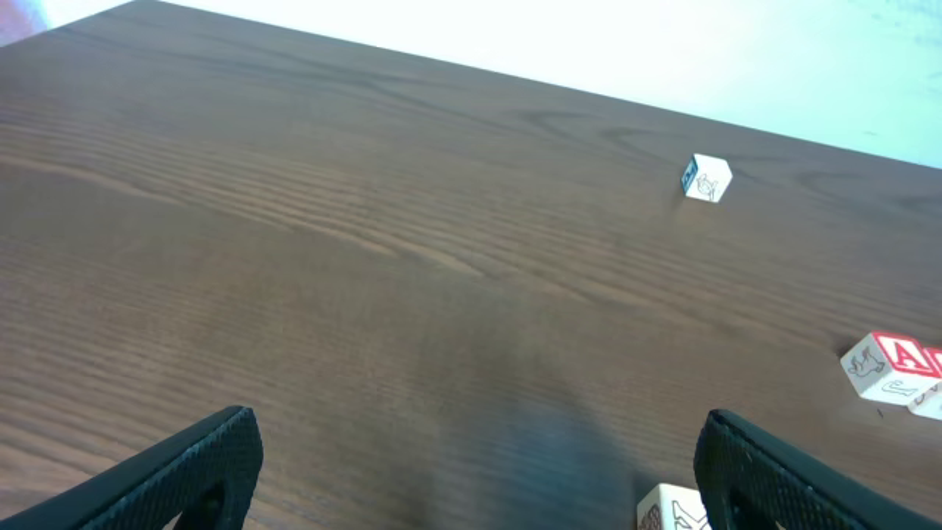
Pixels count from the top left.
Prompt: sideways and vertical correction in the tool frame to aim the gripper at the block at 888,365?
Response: Right 9.6 in, down 4.1 in.

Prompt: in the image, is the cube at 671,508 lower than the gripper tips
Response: Yes.

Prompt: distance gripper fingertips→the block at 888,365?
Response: 12.1 in.

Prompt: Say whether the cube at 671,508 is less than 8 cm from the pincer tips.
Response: No.

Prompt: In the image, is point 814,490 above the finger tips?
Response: No.

